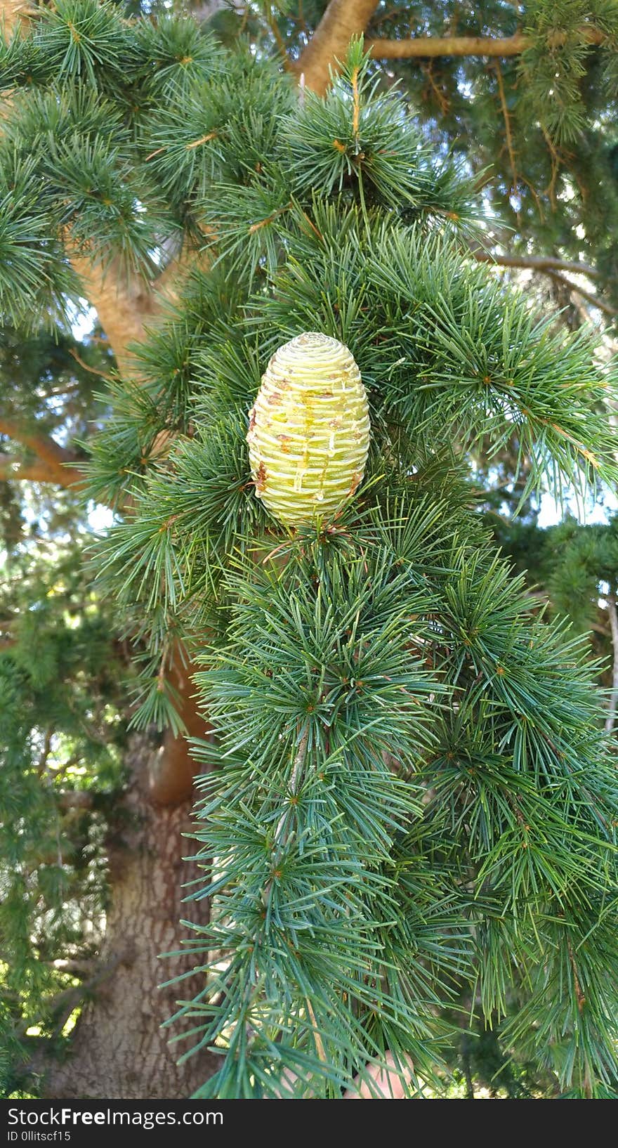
Input: Measure the width of the conifer branch at (468,46) from the image. Answer in centimeters.
Output: 5
Input: How do the tree trunk at (135,960) and the conifer branch at (468,46) compare, which is closer to the camera?
Output: conifer branch
